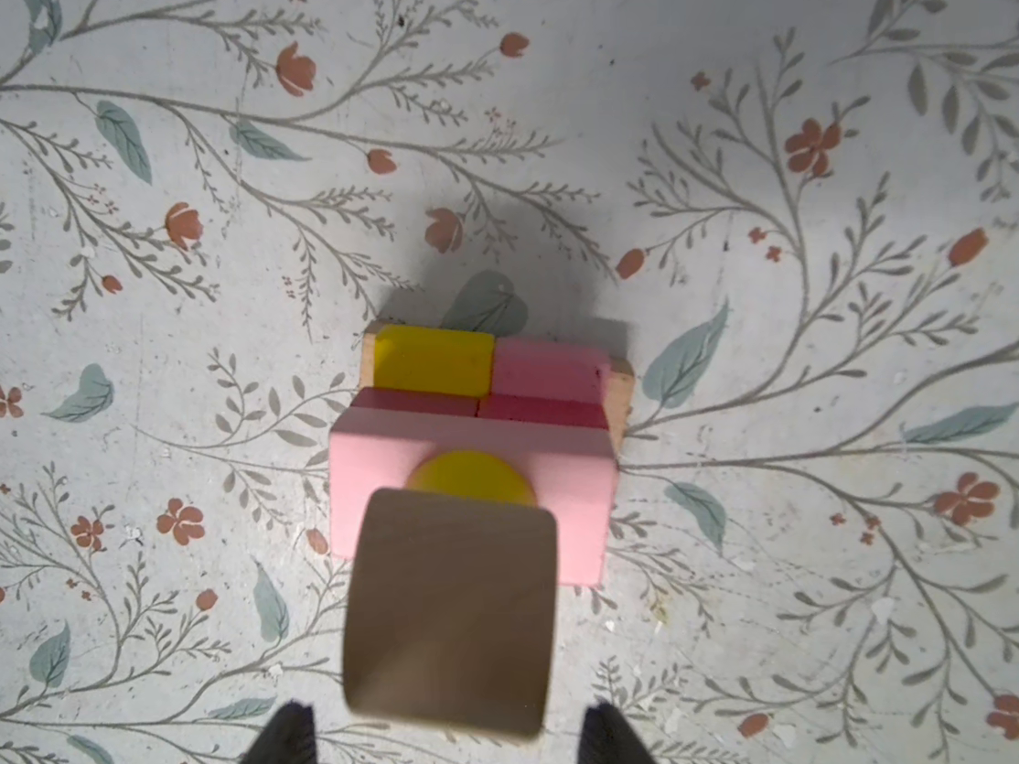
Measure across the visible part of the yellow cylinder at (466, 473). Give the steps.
Real size ≈ 2.3 cm
Edges: (418, 467), (529, 483)
Size in pixels = √((529 − 418)² + (483 − 467)²) = 112 px
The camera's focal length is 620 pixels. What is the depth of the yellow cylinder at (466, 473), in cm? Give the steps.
Depth = focal length × real size / size in pixels = 620 × 2.3 / 112 = 12.7 cm
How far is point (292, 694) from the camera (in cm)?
22.7
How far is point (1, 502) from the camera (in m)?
0.217
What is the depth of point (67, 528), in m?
0.217
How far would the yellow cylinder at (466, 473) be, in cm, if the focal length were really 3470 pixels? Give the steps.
Depth = focal length × real size / size in pixels = 3470 × 2.3 / 112 = 71.3 cm
